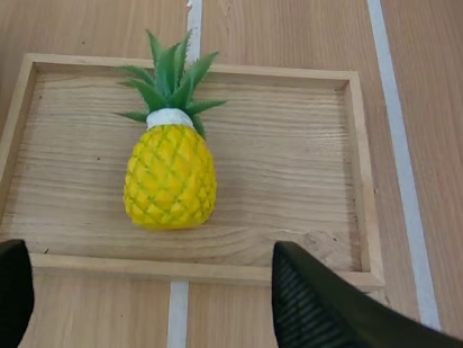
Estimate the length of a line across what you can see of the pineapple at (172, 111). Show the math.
Actual size ≈ 11.4 cm
Opposite edges: (170, 229), (174, 46)
Size in pixels = √((174 - 170)² + (229 - 46)²) = 183 px
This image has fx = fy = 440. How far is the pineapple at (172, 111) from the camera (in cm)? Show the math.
Depth = focal length × actual size / size in pixels = 440 × 11.4 / 183 = 27.4 cm
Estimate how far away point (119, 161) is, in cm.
31.8
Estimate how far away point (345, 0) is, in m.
0.399
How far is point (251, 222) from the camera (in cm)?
30.1
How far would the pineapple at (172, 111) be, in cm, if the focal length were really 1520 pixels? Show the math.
Depth = focal length × actual size / size in pixels = 1520 × 11.4 / 183 = 94.7 cm
